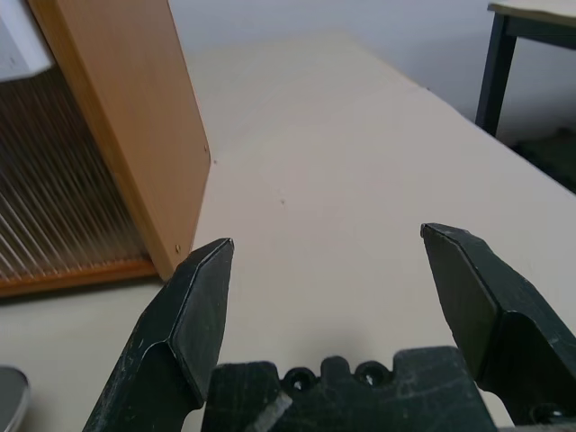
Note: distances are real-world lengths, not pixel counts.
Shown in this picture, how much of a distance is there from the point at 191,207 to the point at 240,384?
0.19 m

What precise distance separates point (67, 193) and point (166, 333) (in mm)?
139

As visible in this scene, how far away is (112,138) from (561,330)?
160mm

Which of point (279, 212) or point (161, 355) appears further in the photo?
point (279, 212)

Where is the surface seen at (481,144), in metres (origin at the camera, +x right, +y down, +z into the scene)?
(0.162, -0.059, 0.286)

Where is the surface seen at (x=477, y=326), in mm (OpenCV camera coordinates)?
(41, 23, 73)

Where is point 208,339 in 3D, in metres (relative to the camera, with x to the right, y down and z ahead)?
(-0.018, 0.029, 0.082)

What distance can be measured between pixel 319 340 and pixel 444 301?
73mm

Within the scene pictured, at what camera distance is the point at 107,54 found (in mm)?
154

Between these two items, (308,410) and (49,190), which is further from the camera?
(49,190)

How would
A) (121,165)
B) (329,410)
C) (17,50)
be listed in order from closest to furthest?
1. (329,410)
2. (17,50)
3. (121,165)

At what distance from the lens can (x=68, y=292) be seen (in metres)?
0.21

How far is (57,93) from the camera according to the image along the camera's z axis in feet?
0.47

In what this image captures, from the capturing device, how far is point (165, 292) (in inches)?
3.03

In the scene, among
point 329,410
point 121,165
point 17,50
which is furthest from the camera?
point 121,165

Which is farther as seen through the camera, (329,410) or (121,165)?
(121,165)

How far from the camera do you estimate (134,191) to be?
166 mm

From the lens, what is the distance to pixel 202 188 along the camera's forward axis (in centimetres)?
27.5

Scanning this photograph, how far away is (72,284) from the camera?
201 mm

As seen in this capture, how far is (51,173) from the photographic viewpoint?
16.5 centimetres

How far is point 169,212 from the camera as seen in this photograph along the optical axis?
0.662 ft

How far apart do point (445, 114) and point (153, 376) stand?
1.167ft

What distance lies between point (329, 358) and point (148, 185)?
143 millimetres
